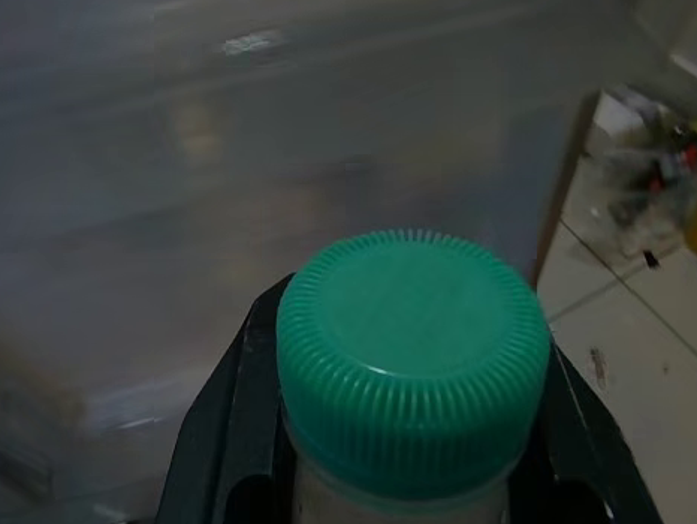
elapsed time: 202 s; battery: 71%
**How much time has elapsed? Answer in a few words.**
202 s

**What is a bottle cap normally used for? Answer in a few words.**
Sealing a bottle

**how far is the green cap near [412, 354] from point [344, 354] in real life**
0.7 cm or so.

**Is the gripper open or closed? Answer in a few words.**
Partly open, around the bottle

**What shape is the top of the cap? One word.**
Round

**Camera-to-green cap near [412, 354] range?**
Roughly 6.3 cm.

